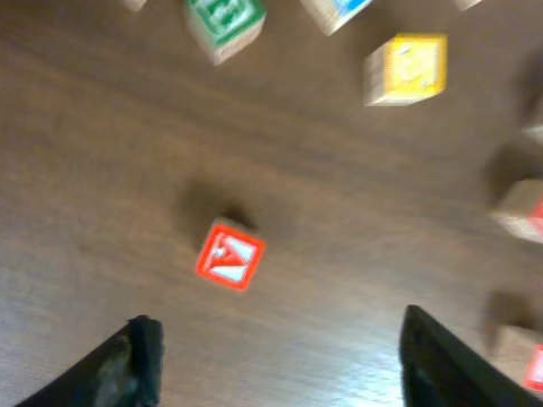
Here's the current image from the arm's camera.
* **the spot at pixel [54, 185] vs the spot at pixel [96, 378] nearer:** The spot at pixel [96, 378]
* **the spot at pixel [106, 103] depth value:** 214 millimetres
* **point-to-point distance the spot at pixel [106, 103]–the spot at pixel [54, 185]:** 58 millimetres
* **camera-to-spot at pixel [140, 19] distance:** 211 millimetres
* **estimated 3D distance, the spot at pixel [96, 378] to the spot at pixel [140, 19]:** 205 millimetres
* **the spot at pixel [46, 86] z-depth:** 209 millimetres
